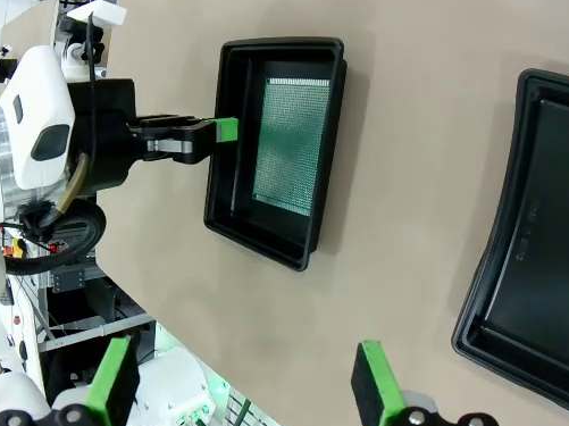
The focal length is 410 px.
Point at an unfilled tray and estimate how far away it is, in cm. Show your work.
Position in the image: (281, 85)
Edges: (261, 254), (286, 38)
Span in pixels = sqrt((286 - 261)^2 + (254 - 38)^2) = 217 px
True span ≈ 19.1 cm
Distance from the camera = focal length * true span / span in pixels = 410 * 19.1 / 217 = 36.1 cm
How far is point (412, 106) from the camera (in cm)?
27.4
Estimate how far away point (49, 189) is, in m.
0.259
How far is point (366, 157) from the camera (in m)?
0.310
